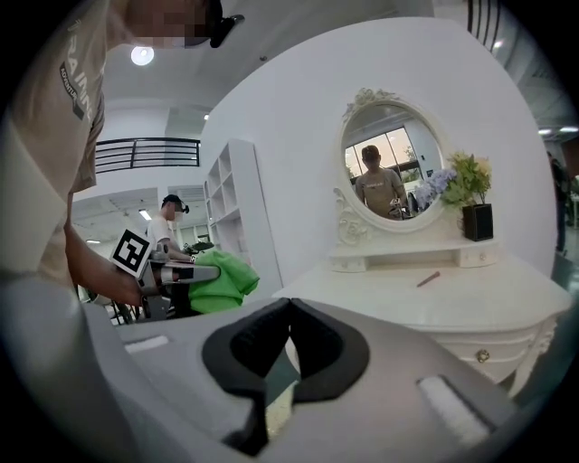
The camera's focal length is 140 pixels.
How much larger is the depth of point (288,149) than that of point (401,156) in millimetres? Answer: 445 millimeters
So how far away from us is point (370,211) in this picture in millimetres? Answer: 620 millimeters
Distance from point (202,184) to point (370,211) in millimetres? Answer: 3349 millimeters
Give me the range from the camera to point (225,147). Use millimetres. Answer: 1133 millimeters
